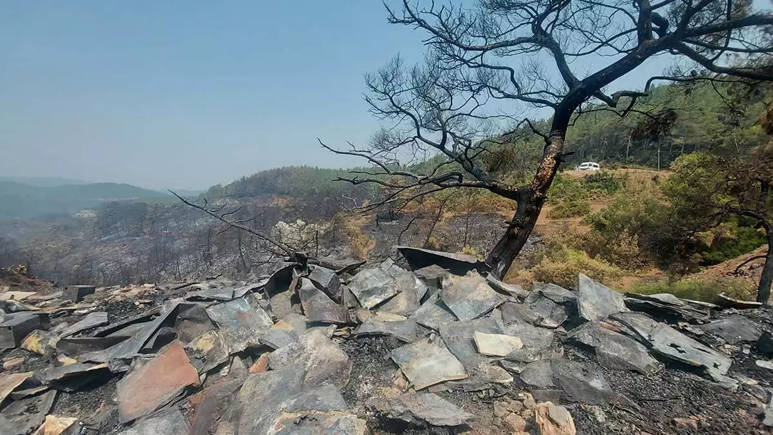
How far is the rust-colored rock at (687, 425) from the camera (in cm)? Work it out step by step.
Opposite edges: (673, 422), (698, 425)
Physical span: about 14.8 cm
Span in pixels = sqrt((698 - 673)^2 + (425 - 422)^2) = 25 px
Focal length: about 350 px
Distance from the camera = focal length * physical span / span in pixels = 350 * 14.8 / 25 = 207.2 cm
